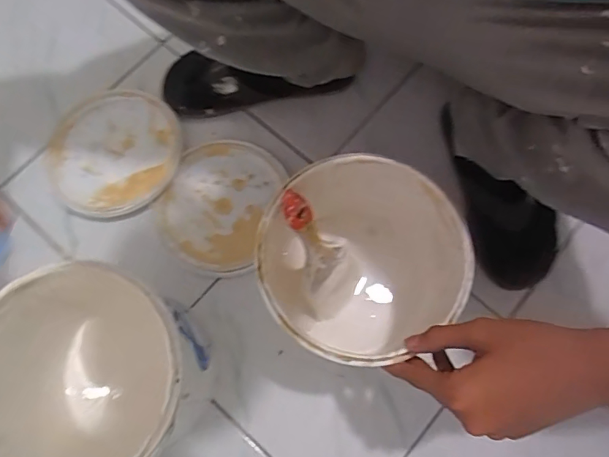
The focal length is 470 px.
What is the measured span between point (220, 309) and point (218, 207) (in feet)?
0.416

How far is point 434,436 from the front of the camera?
52.6cm

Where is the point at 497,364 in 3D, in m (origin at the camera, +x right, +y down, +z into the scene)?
(0.127, 0.090, 0.309)

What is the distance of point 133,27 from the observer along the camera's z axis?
661mm

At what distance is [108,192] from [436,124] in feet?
1.418

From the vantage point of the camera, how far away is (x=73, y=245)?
22.93 inches

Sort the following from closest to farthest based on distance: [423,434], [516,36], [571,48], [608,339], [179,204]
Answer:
[608,339]
[571,48]
[516,36]
[423,434]
[179,204]

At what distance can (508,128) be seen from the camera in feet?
1.525

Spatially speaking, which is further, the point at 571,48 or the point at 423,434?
the point at 423,434

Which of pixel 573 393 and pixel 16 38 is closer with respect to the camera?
pixel 573 393

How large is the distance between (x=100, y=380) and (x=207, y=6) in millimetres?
418

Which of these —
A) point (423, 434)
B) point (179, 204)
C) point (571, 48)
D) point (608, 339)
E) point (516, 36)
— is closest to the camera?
point (608, 339)

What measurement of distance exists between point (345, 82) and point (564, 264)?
0.358 meters

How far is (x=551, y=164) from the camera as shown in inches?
16.82

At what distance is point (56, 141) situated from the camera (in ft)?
2.014

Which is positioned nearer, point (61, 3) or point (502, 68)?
point (502, 68)

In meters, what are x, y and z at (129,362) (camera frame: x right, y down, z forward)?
(-0.203, 0.156, 0.544)

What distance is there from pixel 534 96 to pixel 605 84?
63 millimetres

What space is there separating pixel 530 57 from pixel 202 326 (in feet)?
1.404

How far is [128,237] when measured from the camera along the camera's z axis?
0.566 m

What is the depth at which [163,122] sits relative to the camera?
621 millimetres

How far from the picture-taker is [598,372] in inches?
11.39

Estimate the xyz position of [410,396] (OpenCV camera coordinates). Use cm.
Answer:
(11.9, 18.9, 52.7)
